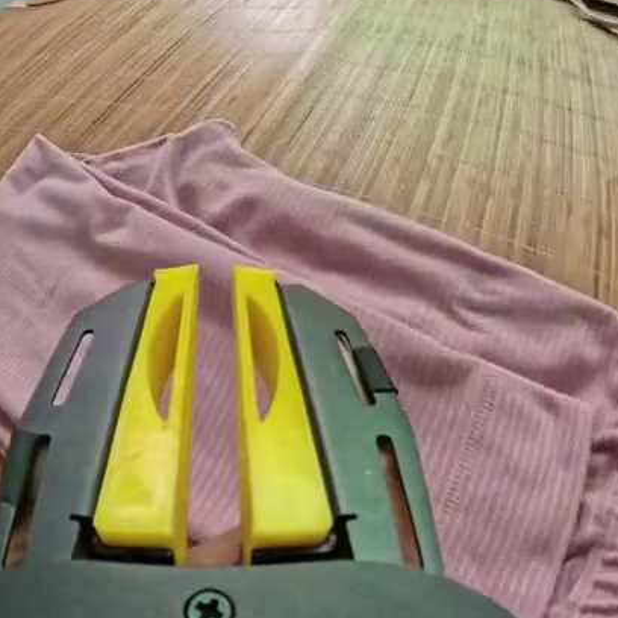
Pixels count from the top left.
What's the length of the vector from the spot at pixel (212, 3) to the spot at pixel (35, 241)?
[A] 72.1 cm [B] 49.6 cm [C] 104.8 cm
B
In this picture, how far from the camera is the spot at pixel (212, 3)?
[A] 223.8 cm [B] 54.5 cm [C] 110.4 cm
B
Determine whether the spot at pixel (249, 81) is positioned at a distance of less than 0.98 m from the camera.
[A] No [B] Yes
B
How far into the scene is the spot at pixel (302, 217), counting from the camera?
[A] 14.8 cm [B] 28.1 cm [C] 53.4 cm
B
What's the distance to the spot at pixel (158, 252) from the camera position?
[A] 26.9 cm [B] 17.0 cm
A
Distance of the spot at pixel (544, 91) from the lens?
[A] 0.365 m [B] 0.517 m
A
